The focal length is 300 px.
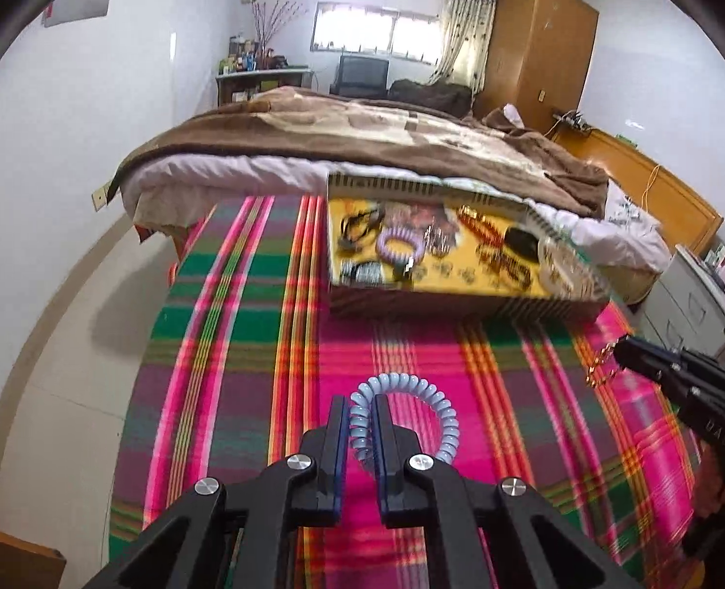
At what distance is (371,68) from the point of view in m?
2.090

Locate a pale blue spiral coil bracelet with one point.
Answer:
(433, 396)

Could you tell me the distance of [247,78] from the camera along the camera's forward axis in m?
1.925

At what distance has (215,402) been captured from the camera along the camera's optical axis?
170 mm

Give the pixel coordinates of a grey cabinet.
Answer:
(682, 305)

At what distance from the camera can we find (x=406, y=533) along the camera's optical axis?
12.5 cm

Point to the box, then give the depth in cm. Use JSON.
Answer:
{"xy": [463, 307], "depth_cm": 24.4}

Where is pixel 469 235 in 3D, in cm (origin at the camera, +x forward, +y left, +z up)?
(36.5, -13.6, 7.8)

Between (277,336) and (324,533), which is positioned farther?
(277,336)

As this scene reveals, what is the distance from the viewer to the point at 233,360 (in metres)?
0.195

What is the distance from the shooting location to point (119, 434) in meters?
0.522

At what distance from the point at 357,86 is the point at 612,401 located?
2790 mm

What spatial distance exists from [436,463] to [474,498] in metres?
0.016

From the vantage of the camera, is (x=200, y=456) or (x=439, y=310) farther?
(x=439, y=310)

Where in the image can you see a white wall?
(72, 178)

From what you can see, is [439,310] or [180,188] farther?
[180,188]

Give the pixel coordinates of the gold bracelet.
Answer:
(599, 367)

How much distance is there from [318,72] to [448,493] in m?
2.960

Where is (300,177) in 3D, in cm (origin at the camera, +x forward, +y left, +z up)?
(60.6, 13.1, 25.5)

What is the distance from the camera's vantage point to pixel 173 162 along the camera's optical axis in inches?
21.13

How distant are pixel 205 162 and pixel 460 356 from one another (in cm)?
64.2

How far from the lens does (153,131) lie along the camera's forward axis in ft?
4.014
